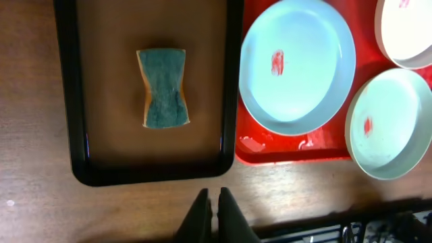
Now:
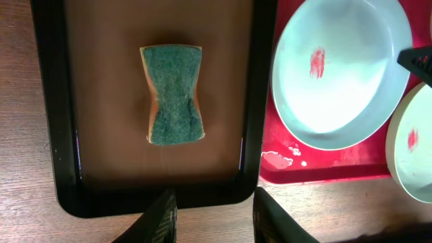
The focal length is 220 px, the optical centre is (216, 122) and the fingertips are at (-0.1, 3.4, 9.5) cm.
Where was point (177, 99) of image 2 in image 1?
[166, 92]
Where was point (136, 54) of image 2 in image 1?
[133, 55]
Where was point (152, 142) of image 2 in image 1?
[147, 126]
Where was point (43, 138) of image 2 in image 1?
[57, 124]
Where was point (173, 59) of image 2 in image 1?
[163, 60]
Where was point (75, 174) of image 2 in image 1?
[84, 154]
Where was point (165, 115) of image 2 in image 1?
[157, 104]
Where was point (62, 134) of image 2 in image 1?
[75, 120]
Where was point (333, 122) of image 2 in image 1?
[295, 111]
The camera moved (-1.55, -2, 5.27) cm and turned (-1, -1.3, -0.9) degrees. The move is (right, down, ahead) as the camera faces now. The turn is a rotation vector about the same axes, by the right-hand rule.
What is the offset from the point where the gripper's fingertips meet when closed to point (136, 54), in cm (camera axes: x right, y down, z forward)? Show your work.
In image 1: (133, 55)
Lens distortion: small
Without the rotation = (133, 55) rotated by (1, 1.3, 0.9) degrees = (139, 50)
Parallax in y = 50 - 54 = -4 px, too small to triangulate
Estimated depth ~ 20.8 cm
Right of the camera ~ -7.7 cm
Down from the camera ~ -6.5 cm
Offset = (right, down, depth) - fingertips = (-7.7, -6.5, 20.8) - (-0.1, 3.4, 9.5) = (-7.6, -9.9, 11.3) cm
Would closing now pinch that exact spot? no
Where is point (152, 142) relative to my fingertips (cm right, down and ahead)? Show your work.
In image 1: (147, 126)
Lens distortion: small
Without the rotation = (147, 126) rotated by (1, 1.3, 0.9) degrees = (152, 121)
Parallax in y = 121 - 142 = -21 px
Pixels from centre = 121 - 122 = -1 px
Depth = (focal length * move down - pixels from centre * move ahead) / parallax = (220 * (-2) - (-1) * 5.27) / (-21) = (-440 - (-5.27)) / (-21) = -434.73 / (-21) = 20.7 cm
Right of the camera = (x - centre x) * depth / focal length = (152 - 216) * 20.7 / 220 = -6.0 cm
Down from the camera = (y - centre y) * depth / focal length = (142 - 122) * 20.7 / 220 = 1.9 cm
Offset = (right, down, depth) - fingertips = (-6.0, 1.9, 20.7) - (-0.1, 3.4, 9.5) = (-5.9, -1.5, 11.2) cm
Would closing now pinch that exact spot? no
